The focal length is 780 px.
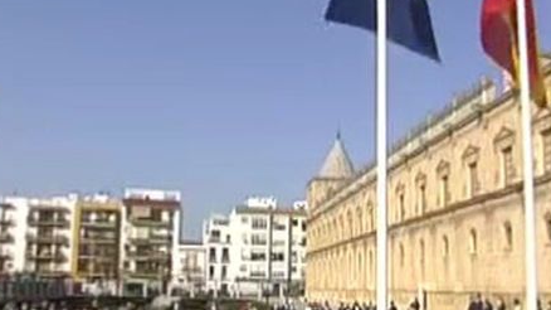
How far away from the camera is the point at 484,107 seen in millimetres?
37416

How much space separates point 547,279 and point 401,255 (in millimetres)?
22258

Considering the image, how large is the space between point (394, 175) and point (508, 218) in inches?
814

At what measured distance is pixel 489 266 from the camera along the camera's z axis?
3594 centimetres

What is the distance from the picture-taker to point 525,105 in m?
8.49

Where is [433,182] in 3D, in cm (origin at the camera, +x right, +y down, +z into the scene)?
(948, 161, 4578)

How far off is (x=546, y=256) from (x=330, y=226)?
165ft

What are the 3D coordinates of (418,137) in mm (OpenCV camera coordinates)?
(9493, -1125, 50801)

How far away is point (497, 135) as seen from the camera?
36193 millimetres

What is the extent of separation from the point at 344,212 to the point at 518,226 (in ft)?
129

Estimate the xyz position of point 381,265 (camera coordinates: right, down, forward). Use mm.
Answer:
(1081, 1109, 7764)

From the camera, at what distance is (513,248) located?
33584mm

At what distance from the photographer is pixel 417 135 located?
168 ft

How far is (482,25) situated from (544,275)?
878 inches

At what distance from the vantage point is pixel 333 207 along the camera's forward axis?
3049 inches

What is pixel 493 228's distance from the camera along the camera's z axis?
1407 inches

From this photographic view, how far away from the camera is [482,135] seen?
38.3 m
